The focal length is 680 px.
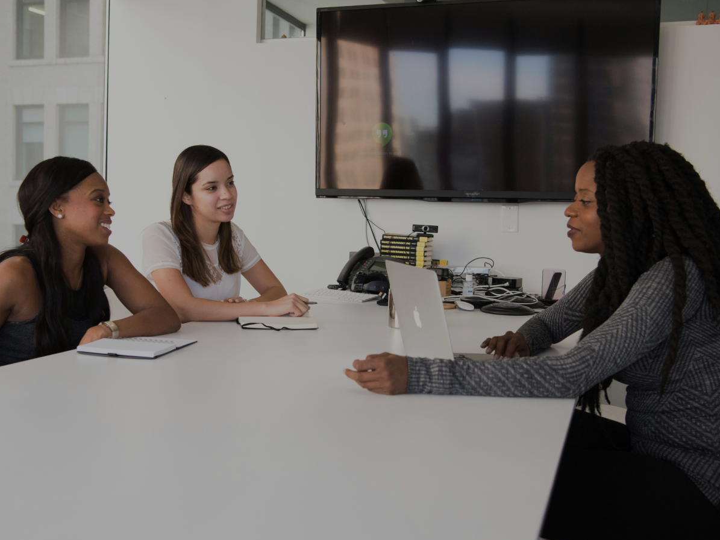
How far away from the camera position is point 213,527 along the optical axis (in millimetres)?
701

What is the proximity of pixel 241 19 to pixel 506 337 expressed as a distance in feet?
9.31

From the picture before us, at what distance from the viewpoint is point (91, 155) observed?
412cm

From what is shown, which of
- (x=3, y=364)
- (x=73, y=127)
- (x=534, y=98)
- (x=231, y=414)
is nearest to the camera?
(x=231, y=414)

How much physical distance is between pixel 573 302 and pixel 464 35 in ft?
6.91

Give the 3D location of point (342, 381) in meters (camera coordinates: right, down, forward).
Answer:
(-0.04, 0.22, 1.34)

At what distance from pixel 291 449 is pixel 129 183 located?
3.48 meters

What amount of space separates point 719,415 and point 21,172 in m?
3.60

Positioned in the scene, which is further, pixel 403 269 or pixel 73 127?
pixel 73 127

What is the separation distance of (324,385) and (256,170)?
107 inches

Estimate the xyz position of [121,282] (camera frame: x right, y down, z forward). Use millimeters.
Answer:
(-736, 38, 2045)

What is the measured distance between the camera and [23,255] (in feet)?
5.78

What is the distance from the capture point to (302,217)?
382 centimetres

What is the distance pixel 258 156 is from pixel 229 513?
3271 millimetres

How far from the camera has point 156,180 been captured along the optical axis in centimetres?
403

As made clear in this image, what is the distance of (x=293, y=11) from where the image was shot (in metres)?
3.82

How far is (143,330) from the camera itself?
177 centimetres

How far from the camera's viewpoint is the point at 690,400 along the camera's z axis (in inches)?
50.5

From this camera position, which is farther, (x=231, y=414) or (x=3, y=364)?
(x=3, y=364)

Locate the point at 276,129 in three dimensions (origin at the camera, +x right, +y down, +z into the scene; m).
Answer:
(-0.48, -0.79, 3.81)

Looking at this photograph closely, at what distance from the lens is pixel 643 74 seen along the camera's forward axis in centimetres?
328

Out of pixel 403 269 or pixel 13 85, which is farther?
pixel 13 85

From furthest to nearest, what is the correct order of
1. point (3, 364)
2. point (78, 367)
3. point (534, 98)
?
point (534, 98)
point (3, 364)
point (78, 367)
